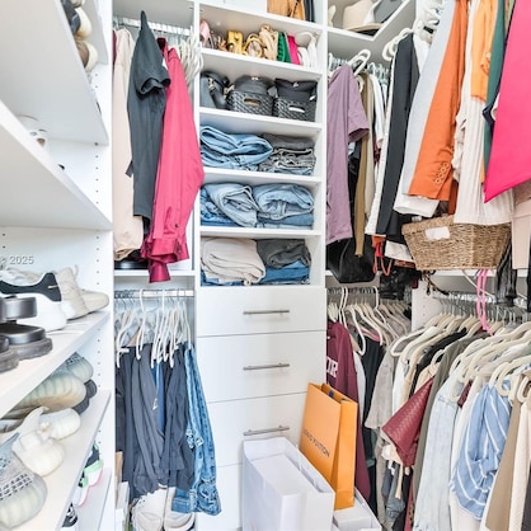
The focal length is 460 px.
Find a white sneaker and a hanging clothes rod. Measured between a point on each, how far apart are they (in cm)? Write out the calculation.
White sneaker: at (31, 289), depth ≈ 97.7 cm
Hanging clothes rod: at (154, 294), depth ≈ 182.1 cm
Gap in the image plane ≈ 8.1 cm
Depth gap = 182.1 − 97.7 = 84.4 cm
Distance = √(gap in the image plane² + depth gap²) = √(8.1² + 84.4²) = 84.8 cm
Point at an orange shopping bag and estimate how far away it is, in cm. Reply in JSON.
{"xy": [330, 438], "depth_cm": 168.9}
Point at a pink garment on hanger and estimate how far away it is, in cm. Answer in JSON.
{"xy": [173, 177], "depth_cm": 161.2}
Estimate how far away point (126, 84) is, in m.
1.642
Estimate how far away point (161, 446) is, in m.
1.644
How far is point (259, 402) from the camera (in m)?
1.873
